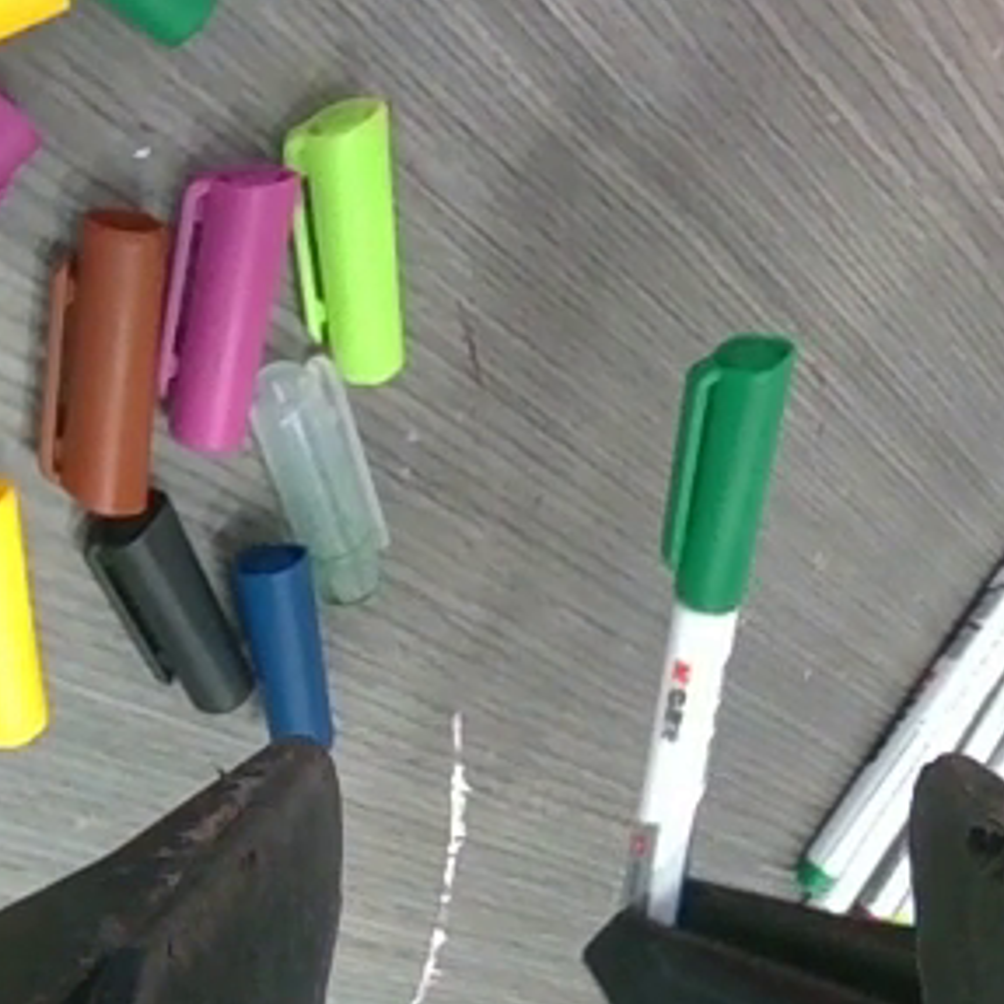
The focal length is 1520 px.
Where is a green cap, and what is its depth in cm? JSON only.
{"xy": [739, 376], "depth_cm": 20.3}
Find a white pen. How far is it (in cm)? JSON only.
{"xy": [844, 855], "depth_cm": 40.2}
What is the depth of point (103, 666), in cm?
23.8
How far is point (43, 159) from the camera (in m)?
0.192
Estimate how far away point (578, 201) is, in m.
0.248
